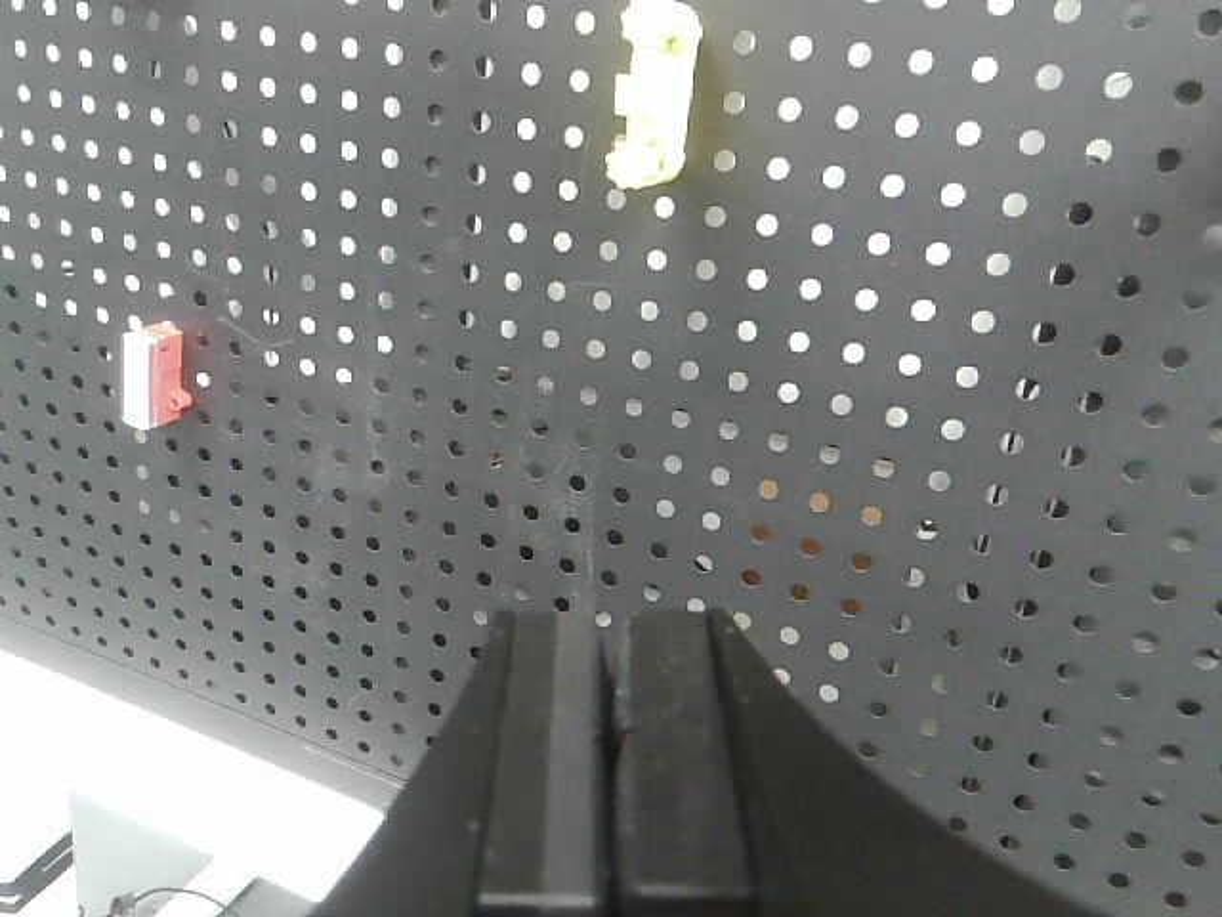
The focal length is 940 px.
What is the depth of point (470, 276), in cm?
32.3
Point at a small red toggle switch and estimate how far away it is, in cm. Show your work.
Pixel: (153, 373)
Endpoints: (156, 323), (156, 426)
Apparent size = 426 − 323 = 103 px
True size ≈ 4.0 cm
Distance = focal length × true size ÷ apparent size = 940 × 4.0 ÷ 103 = 36.5 cm
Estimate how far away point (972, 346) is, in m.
0.27
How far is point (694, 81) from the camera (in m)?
0.27
